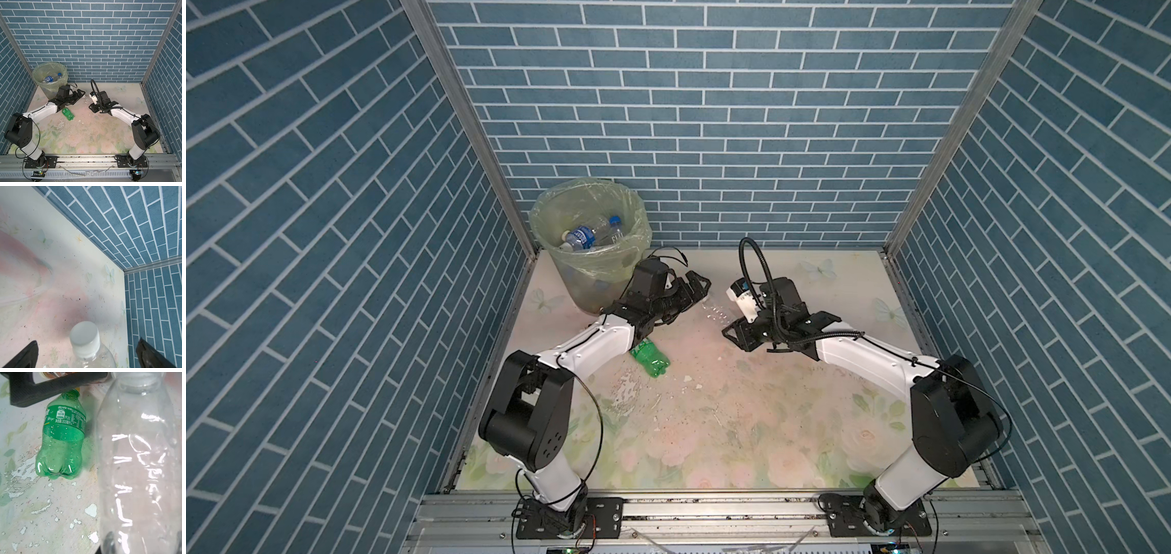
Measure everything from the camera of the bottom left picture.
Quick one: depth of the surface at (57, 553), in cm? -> 27.5 cm.
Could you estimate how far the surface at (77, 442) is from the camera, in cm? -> 27.0 cm.
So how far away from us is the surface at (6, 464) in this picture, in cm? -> 39.1 cm.
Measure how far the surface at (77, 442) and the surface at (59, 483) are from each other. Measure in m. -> 0.080 m.
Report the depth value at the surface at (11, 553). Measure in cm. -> 32.2 cm.
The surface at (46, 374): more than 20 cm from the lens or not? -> Yes.
